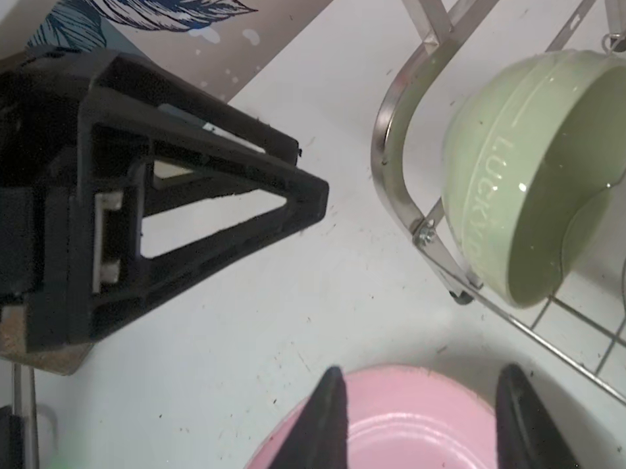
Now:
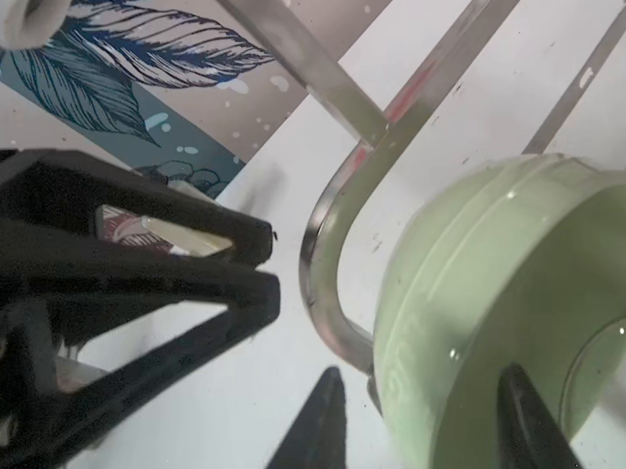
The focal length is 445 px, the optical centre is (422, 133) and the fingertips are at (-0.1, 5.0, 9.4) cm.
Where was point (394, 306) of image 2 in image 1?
[473, 154]
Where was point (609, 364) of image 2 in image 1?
[592, 224]
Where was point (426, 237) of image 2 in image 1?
[490, 109]
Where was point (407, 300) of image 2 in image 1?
[485, 148]
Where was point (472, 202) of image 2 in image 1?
[522, 84]
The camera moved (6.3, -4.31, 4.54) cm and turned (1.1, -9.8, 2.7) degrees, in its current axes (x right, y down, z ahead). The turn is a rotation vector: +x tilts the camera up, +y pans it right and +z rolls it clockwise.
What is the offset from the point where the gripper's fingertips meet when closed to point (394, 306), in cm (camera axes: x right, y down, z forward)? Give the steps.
In image 1: (473, 154)
Lens distortion: small
With the camera's turn undone = (473, 154) rotated by (-1.1, 9.8, -2.7) degrees = (554, 159)
Disparity in x = 554 - 394 = 160 px
Pixels from centre = 554 - 422 = 132 px
Depth = (focal length * move right - pixels from centre * move ahead) / disparity = (445 * 6.3 - 132 * 4.54) / 160 = (2803.5 - 599.28) / 160 = 2204.22 / 160 = 13.8 cm
Right of the camera: about -0.9 cm
Down from the camera: about 5.0 cm
Offset = (right, down, depth) - fingertips = (-0.9, 5.0, 13.8) - (-0.1, 5.0, 9.4) = (-0.8, 0.0, 4.4) cm
If I closed now, would that point be between the fingertips? no
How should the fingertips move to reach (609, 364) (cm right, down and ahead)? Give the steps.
In image 1: (592, 224)
Lens distortion: small
With the camera's turn undone = (592, 224) rotated by (-1.1, 9.8, -2.7) degrees = (692, 231)
Disparity in y = 231 - 364 = -133 px
Pixels from centre = 231 - 133 = 98 px
Depth = (focal length * move down - pixels from centre * move ahead) / disparity = (445 * (-4.31) - 98 * 4.54) / (-133) = (-1917.95 - 444.92) / (-133) = -2362.87 / (-133) = 17.8 cm
Right of the camera: about 7.4 cm
Down from the camera: about 8.6 cm
Offset = (right, down, depth) - fingertips = (7.4, 8.6, 17.8) - (-0.1, 5.0, 9.4) = (7.5, 3.6, 8.4) cm
If I closed now, would that point be between the fingertips? no
